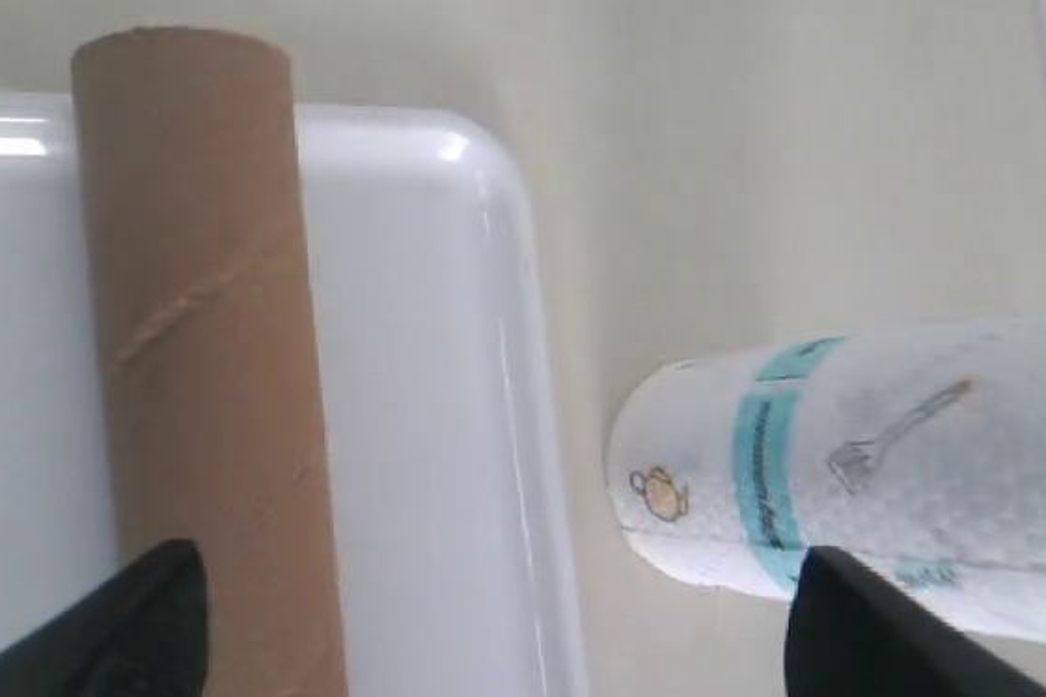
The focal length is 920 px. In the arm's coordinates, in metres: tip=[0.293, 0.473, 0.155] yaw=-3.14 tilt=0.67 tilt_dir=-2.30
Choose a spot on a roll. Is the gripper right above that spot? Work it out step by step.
Roll: at (936, 450)
Where the gripper would land: (293, 549)
Error right in the picture ≈ 0.124 m
Error up in the picture ≈ 0.026 m
Picture right, in the arm's axes = (cos(yaw), sin(yaw)) = (cos(-3.14), sin(-3.14)) = (-1.000, -0.002)
Picture up, in the arm's axes = (-sin(yaw), cos(yaw)) = (0.002, -1.000)
Move = error right × picture right + error up × picture up = 0.124 × (-1.000, -0.002) + 0.026 × (0.002, -1.000) = (-0.124, -0.026) m
New position = tip + move = (0.293, 0.473) + (-0.124, -0.026) = (0.169, 0.447) m
Length of the move = √((-0.124)² + (-0.026)²) = 0.127 m
Lined up (within 0.02 m)? 0.127 ≥ 0.02, so no
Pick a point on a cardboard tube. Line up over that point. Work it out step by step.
Cardboard tube: at (187, 133)
Where the gripper would land: (293, 549)
Error right in the picture ≈ -0.030 m
Error up in the picture ≈ 0.089 m
Picture right, in the arm's axes = (cos(yaw), sin(yaw)) = (cos(-3.14), sin(-3.14)) = (-1.000, -0.002)
Picture up, in the arm's axes = (-sin(yaw), cos(yaw)) = (0.002, -1.000)
Move = error right × picture right + error up × picture up = -0.030 × (-1.000, -0.002) + 0.089 × (0.002, -1.000) = (0.030, -0.089) m
New position = tip + move = (0.293, 0.473) + (0.030, -0.089) = (0.323, 0.384) m
Length of the move = √(0.030² + (-0.089)²) = 0.094 m
Lined up already (within 0.02 m)? 0.094 ≥ 0.02, so no
